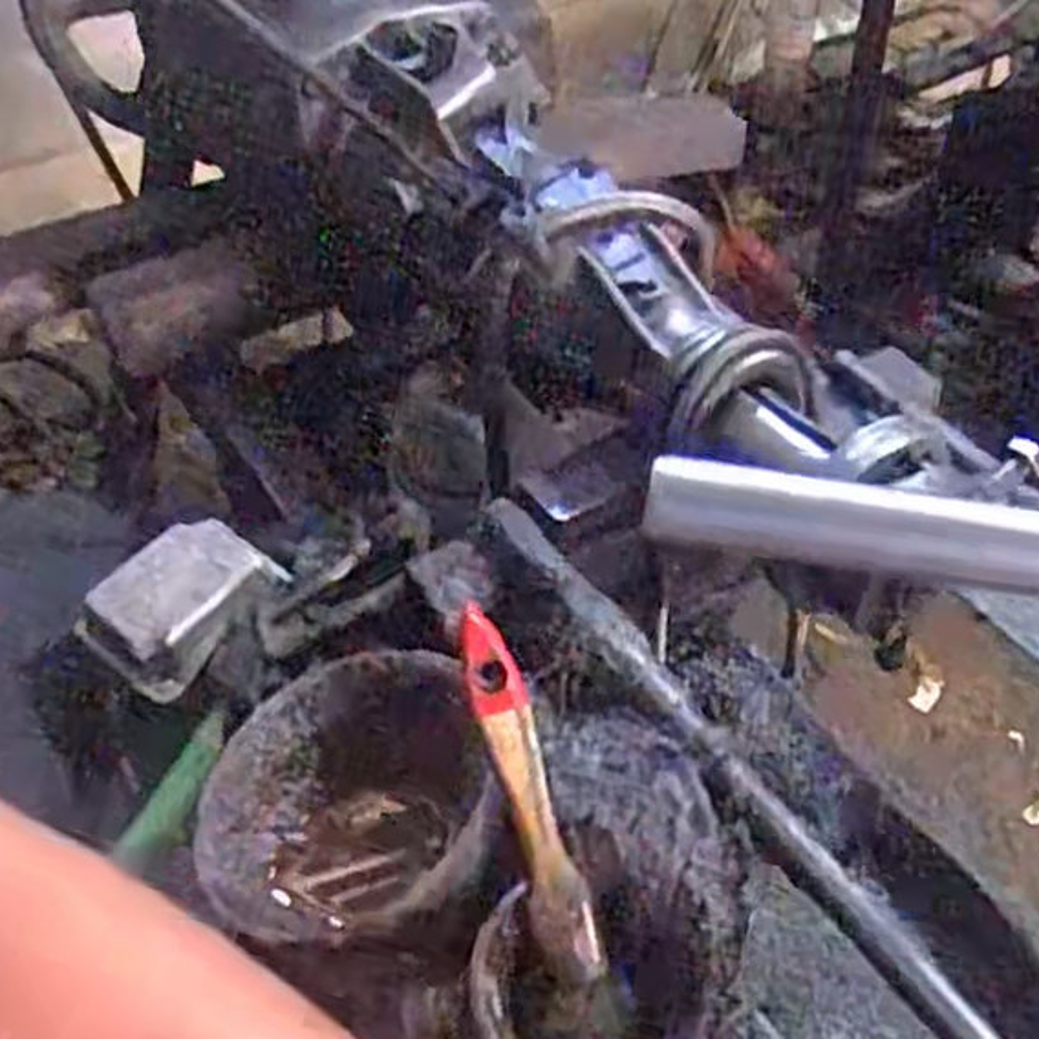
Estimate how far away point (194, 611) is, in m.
0.575
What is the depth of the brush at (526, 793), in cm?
44.2
